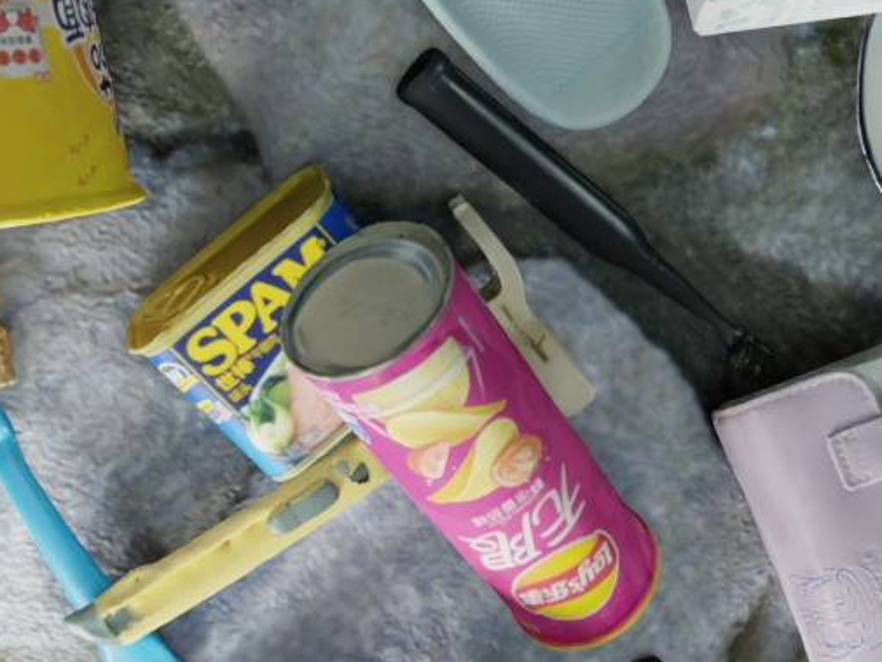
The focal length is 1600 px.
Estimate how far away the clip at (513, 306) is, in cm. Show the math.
Opposite edges: (449, 199), (580, 411)
Real span across the line of sight ≈ 10.5 cm
Span in pixels = √((580 − 449)² + (411 − 199)²) = 249 px
Distance = focal length × real span ÷ span in pixels = 1600 × 10.5 ÷ 249 = 67.5 cm
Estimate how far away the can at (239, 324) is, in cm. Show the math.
Opposite edges: (171, 384), (359, 223)
Real span across the line of sight ≈ 10.0 cm
Span in pixels = √((359 − 171)² + (384 − 223)²) = 248 px
Distance = focal length × real span ÷ span in pixels = 1600 × 10.0 ÷ 248 = 64.5 cm
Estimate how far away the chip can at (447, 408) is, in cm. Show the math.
Opposite edges: (323, 257), (639, 616)
Real span across the line of sight ≈ 18.9 cm
Span in pixels = √((639 − 323)² + (616 − 257)²) = 478 px
Distance = focal length × real span ÷ span in pixels = 1600 × 18.9 ÷ 478 = 63.3 cm
